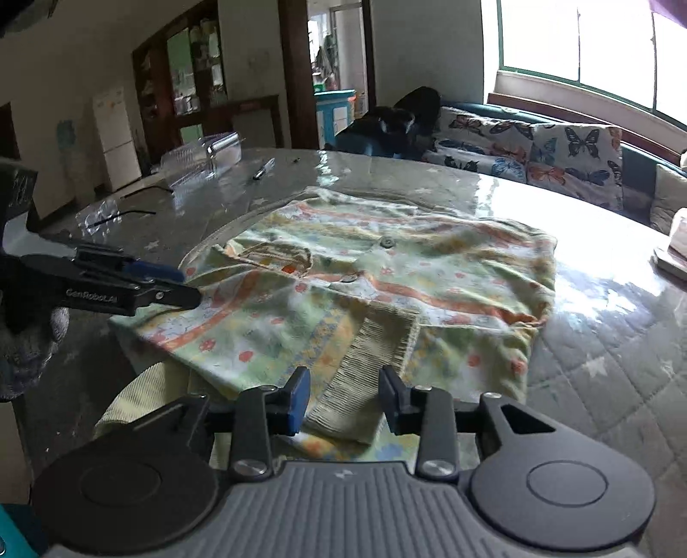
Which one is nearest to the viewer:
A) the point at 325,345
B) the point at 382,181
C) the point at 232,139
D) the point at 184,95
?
the point at 325,345

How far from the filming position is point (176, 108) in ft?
11.903

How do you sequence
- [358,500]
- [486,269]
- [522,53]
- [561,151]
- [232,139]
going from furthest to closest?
[522,53], [561,151], [232,139], [486,269], [358,500]

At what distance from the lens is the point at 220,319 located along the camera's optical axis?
0.713ft

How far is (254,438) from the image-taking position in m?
0.067

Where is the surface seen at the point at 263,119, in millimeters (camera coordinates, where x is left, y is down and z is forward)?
(741, -1659, 2582)

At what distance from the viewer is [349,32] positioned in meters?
3.254

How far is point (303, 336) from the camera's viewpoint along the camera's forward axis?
197 mm

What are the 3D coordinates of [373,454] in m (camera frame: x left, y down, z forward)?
(-0.015, 0.076, 0.142)

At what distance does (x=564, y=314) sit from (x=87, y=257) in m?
0.390

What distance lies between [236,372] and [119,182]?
15.722 ft

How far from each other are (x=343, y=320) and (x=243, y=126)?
319.8 centimetres

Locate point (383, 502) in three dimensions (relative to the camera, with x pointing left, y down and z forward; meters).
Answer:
(-0.007, 0.035, 0.046)

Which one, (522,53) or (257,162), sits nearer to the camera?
(257,162)

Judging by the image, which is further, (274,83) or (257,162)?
(274,83)

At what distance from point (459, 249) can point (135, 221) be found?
0.493 metres

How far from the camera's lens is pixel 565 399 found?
0.517 ft

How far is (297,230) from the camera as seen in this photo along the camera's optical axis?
0.356 m

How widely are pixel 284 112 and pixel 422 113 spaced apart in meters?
1.411

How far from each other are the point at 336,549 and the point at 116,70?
5.414 m

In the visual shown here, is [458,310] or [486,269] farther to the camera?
[486,269]

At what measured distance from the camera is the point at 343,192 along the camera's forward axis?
0.439 meters

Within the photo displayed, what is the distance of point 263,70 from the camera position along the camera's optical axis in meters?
2.286
